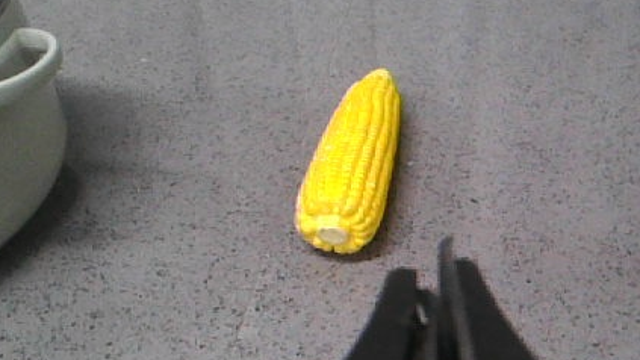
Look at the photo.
What would you say the width of the yellow corn at (342, 192) is in cm? Reply in plain English. Answer: From the image, the width of the yellow corn at (342, 192) is estimated at 4.7cm.
Can you tell how far the yellow corn at (342, 192) is from the camera in cm? Reply in plain English. Answer: The yellow corn at (342, 192) sits 41.8cm from the camera.
Give me the depth of the pot at (3, 121). (in cm) Reply in plain English. Answer: The pot at (3, 121) is at a depth of 39.5cm.
Between the pot at (3, 121) and the yellow corn at (342, 192), how far is it in cm? Reply in plain English. Answer: The 3D distance between the yellow corn at (342, 192) and the pot at (3, 121) comes to 18.1cm.
